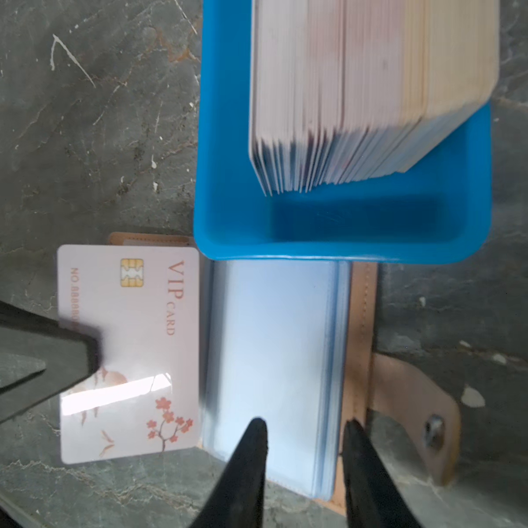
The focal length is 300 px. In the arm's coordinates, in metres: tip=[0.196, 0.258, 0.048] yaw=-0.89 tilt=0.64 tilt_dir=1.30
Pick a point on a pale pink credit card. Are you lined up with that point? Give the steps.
Pale pink credit card: pixel (130, 352)
Where the gripper would land if lowered straight down: (341, 396)
Gap right in the image ≈ -0.082 m
Gap up in the image ≈ 0.016 m
Image right, in the arm's axes = (cos(yaw), sin(yaw)) = (cos(-0.89), sin(-0.89)) = (0.629, -0.777)
Image up, in the arm's axes = (-sin(yaw), cos(yaw)) = (0.777, 0.629)
Move = gap right · image right + gap up · image up = -0.082 · (0.629, -0.777) + 0.016 · (0.777, 0.629) = (-0.039, 0.074) m
Goal = tip + move = (0.196, 0.258) + (-0.039, 0.074) = (0.157, 0.332) m
Length of the move = √((-0.039)² + 0.074²) = 0.084 m
Lined up (within 0.02 m)? 0.084 ≥ 0.02, so no
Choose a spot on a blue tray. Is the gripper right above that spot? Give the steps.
Blue tray: pixel (340, 219)
Where the gripper would land if lowered straight down: (341, 396)
Gap right in the image ≈ -0.002 m
Gap up in the image ≈ 0.071 m
Image right, in the arm's axes = (cos(yaw), sin(yaw)) = (cos(-0.89), sin(-0.89)) = (0.629, -0.777)
Image up, in the arm's axes = (-sin(yaw), cos(yaw)) = (0.777, 0.629)
Move = gap right · image right + gap up · image up = -0.002 · (0.629, -0.777) + 0.071 · (0.777, 0.629) = (0.054, 0.046) m
Goal = tip + move = (0.196, 0.258) + (0.054, 0.046) = (0.250, 0.304) m
Length of the move = √(0.054² + 0.046²) = 0.071 m
Lined up (within 0.02 m)? 0.071 ≥ 0.02, so no
